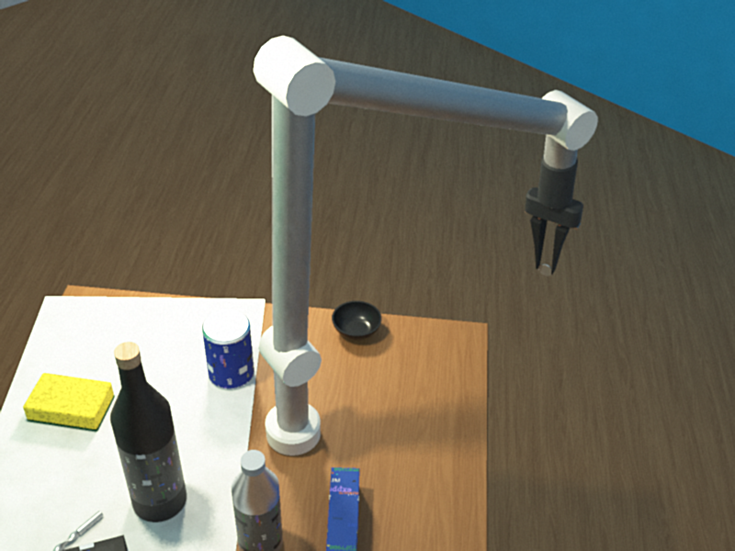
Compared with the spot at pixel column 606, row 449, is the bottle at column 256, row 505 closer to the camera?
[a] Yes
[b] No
[a] Yes
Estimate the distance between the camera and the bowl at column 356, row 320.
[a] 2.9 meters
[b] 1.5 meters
[b] 1.5 meters
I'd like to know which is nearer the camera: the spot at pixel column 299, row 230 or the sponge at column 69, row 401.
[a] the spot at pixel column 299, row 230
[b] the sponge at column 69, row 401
[a] the spot at pixel column 299, row 230
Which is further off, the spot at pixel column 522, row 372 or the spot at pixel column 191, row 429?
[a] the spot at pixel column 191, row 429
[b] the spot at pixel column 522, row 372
[b] the spot at pixel column 522, row 372
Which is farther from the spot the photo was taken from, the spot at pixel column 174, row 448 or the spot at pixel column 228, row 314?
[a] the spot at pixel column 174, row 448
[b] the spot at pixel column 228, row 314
[b] the spot at pixel column 228, row 314
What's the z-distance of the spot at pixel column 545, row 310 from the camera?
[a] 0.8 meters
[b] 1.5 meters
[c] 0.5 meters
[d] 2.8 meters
[d] 2.8 meters
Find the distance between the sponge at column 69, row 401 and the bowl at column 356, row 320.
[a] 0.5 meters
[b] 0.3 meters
[a] 0.5 meters
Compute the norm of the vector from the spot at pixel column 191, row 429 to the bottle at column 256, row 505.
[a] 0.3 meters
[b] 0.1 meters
[a] 0.3 meters
